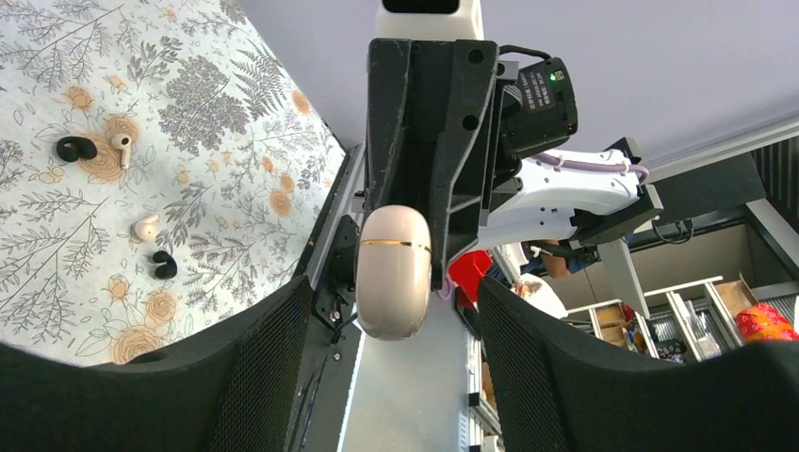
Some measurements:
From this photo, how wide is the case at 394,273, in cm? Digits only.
2.6
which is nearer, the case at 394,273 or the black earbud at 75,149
case
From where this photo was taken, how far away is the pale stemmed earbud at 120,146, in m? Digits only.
0.361
